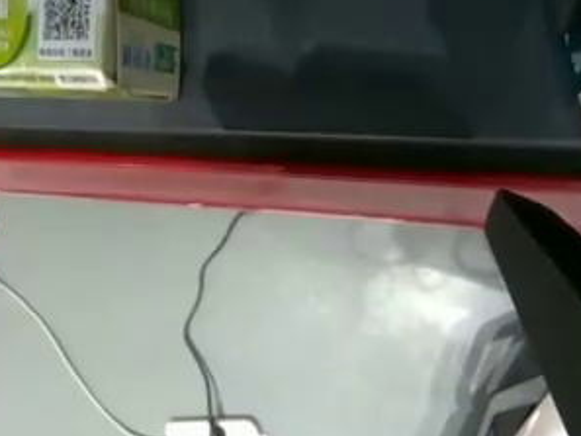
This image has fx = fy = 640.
the surface at (x=210, y=331) vs the surface at (x=237, y=24) nearer: the surface at (x=237, y=24)
the surface at (x=40, y=358)/the surface at (x=435, y=110) farther from lens: the surface at (x=40, y=358)
viewer distance to the surface at (x=102, y=264): 1.142 meters
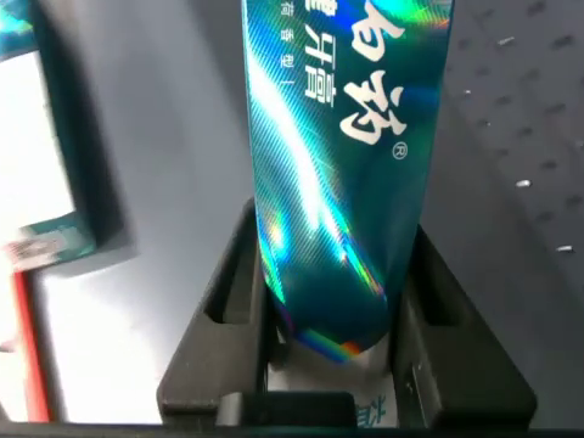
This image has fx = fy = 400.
the surface at (x=557, y=85) vs the surface at (x=237, y=316) nearer: the surface at (x=237, y=316)
the surface at (x=150, y=35)/the surface at (x=236, y=292) farther from lens: the surface at (x=150, y=35)
viewer distance to the surface at (x=141, y=279): 0.214 meters
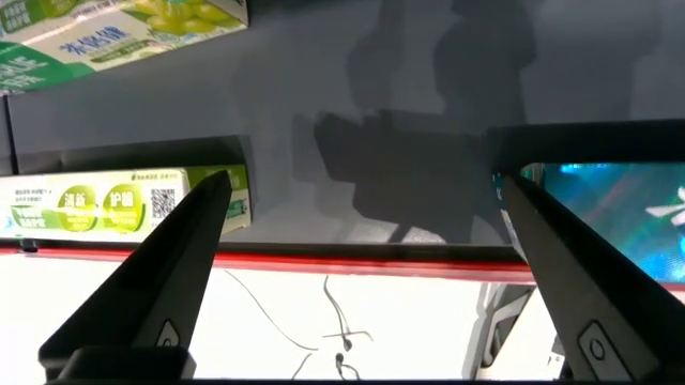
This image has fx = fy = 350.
the teal carton at (x=632, y=209) vs the pale green box at (x=87, y=203) nearer: the teal carton
the surface at (x=70, y=86)/the surface at (x=590, y=335) farther from lens: the surface at (x=70, y=86)
viewer distance to the surface at (x=26, y=204): 0.190 meters
